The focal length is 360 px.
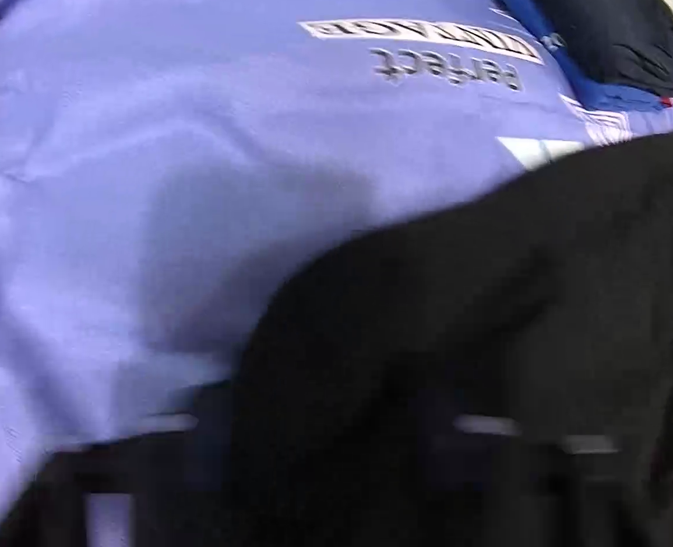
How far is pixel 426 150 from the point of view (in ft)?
0.548

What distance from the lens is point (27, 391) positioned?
0.106 meters

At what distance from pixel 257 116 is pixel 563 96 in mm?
221

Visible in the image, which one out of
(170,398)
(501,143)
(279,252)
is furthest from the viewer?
(501,143)

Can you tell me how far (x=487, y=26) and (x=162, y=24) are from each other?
8.97 inches

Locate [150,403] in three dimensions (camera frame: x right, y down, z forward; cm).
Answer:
(-7.2, 5.1, 11.9)

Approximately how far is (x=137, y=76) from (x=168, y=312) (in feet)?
0.415

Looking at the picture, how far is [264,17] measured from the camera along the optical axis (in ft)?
0.548

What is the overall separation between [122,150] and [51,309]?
0.081 metres

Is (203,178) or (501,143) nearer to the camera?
(203,178)

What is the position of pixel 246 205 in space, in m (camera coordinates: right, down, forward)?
(-0.038, -0.029, 0.146)

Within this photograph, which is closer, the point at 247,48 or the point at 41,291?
the point at 41,291

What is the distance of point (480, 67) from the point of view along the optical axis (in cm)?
18.1

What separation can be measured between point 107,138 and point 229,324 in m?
0.112

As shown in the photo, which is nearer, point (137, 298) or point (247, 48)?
point (137, 298)

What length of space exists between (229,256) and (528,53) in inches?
9.75

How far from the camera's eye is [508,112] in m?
0.184

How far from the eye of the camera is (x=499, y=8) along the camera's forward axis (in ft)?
0.772

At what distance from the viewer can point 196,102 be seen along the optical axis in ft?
0.489

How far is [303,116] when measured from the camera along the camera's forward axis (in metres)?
0.156

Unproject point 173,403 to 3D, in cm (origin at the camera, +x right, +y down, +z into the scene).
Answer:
(-6.2, 5.0, 12.1)

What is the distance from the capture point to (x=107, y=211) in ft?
0.446

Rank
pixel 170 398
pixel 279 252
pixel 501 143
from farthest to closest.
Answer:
pixel 501 143, pixel 279 252, pixel 170 398
